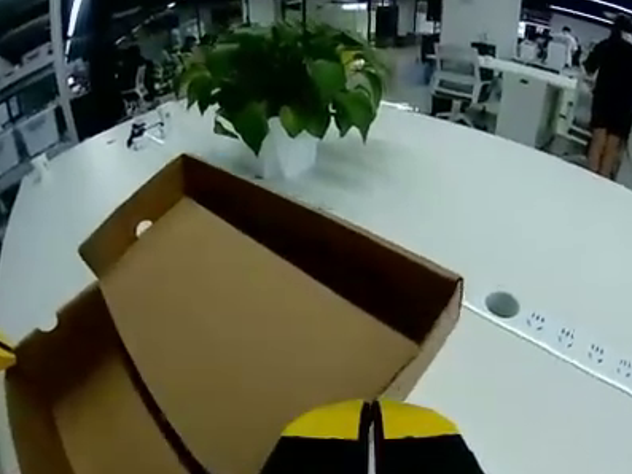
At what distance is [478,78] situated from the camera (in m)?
2.53

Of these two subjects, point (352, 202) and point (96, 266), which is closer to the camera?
point (96, 266)

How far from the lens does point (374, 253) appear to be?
18.0cm

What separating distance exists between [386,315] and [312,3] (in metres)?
6.77

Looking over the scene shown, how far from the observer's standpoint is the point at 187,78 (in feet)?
1.69

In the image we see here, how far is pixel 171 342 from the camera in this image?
0.702 feet

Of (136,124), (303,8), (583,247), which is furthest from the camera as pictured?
(303,8)

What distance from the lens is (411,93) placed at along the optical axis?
394.3cm

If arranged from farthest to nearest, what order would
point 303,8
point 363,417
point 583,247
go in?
point 303,8, point 583,247, point 363,417

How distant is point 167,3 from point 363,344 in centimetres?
714.2

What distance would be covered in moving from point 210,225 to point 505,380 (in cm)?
30.7

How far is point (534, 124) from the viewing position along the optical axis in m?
2.30

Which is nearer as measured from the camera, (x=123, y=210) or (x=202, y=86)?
(x=123, y=210)

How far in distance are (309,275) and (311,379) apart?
0.226ft

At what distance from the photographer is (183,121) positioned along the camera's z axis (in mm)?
1130

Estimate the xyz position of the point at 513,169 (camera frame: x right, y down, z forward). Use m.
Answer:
(0.411, -0.151, 0.611)

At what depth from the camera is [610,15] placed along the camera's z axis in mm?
2996

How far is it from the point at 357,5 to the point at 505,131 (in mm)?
4286

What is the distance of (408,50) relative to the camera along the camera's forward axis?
4.81 metres

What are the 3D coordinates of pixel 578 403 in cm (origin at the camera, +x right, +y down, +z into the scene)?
(24.3, 15.8, 21.5)

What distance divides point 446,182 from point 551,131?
2808 mm

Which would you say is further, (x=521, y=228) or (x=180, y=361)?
(x=521, y=228)

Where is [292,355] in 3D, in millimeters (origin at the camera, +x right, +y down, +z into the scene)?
(-15, 67, 181)
